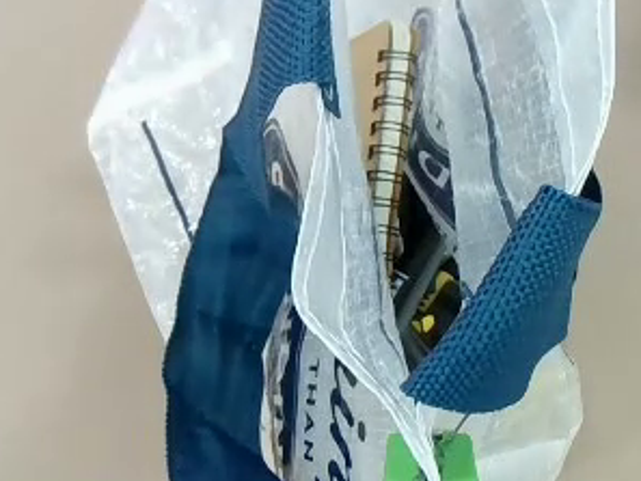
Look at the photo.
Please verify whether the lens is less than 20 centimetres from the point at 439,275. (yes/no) yes
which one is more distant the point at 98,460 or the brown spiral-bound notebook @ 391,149 Looking at the point at 98,460 and the brown spiral-bound notebook @ 391,149, the one further back is the point at 98,460.
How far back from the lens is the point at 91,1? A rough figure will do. The distance from the camera to the point at 91,1 is 38 centimetres.
